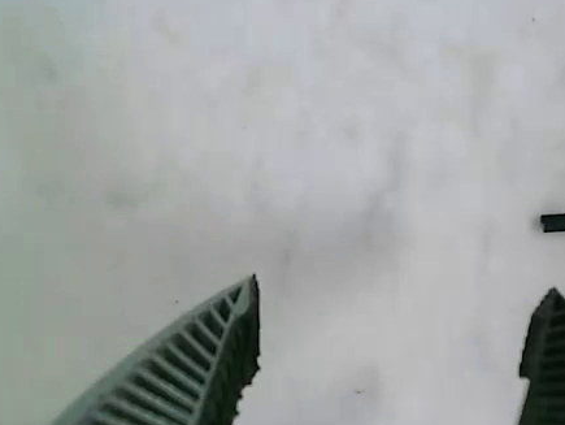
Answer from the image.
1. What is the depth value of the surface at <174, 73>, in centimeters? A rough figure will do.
16 centimeters.
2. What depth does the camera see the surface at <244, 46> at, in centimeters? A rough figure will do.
16 centimeters.
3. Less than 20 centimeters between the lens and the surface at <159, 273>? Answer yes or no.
Yes.
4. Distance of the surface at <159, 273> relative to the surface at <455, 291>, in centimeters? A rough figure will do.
8 centimeters.
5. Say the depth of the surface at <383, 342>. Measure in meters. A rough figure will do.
0.15 meters.
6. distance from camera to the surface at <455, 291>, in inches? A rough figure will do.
6 inches.
